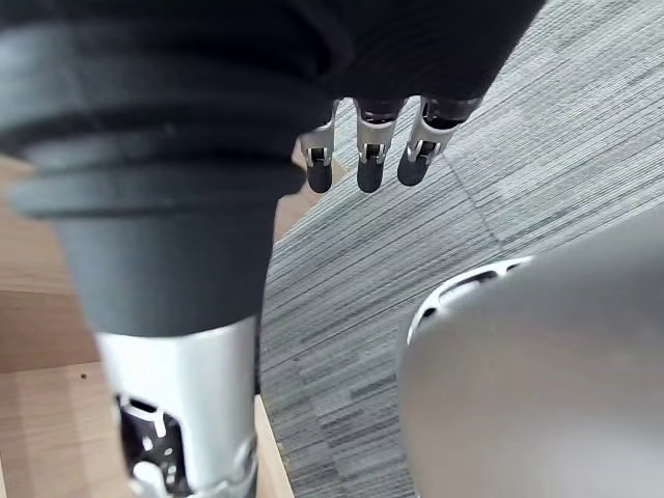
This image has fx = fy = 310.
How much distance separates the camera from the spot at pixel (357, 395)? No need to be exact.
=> The depth is 64 cm.
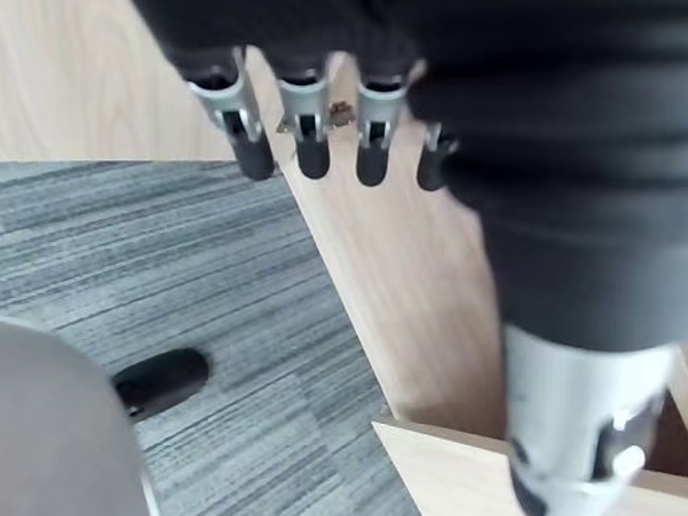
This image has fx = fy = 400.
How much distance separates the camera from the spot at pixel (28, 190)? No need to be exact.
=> The depth is 54 cm.
